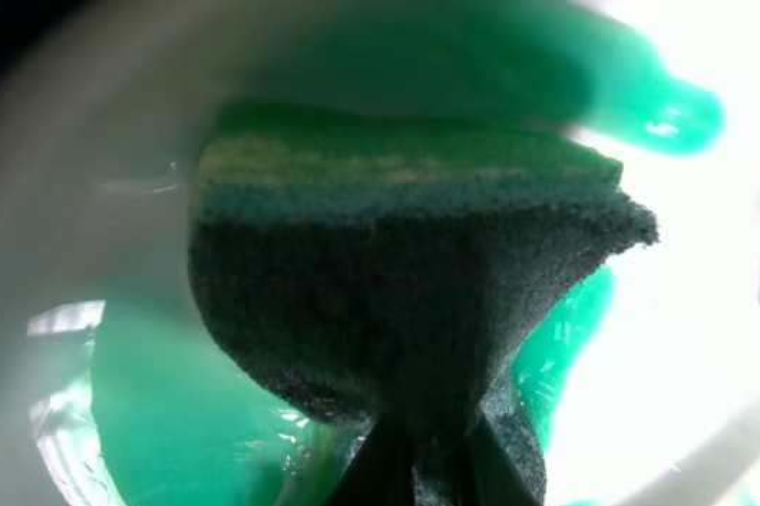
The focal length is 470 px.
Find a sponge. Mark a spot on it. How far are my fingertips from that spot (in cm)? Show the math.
Where the fingertips would meet: at (426, 423), depth ≈ 9.5 cm
Sponge: at (397, 237), depth ≈ 7.7 cm
Ahead = object depth - fingertip depth = 7.7 - 9.5 = -1.8 cm
Right of the fingertips ≈ -0.5 cm
Down from the fingertips ≈ -3.7 cm
Total distance = sqrt(ahead^2 + right^2 + down^2) = sqrt((-1.8)^2 + (-0.5)^2 + (-3.7)^2) = 4.1 cm
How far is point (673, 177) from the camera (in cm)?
10.0
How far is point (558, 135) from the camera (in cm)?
8.9
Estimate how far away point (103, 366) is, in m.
0.082
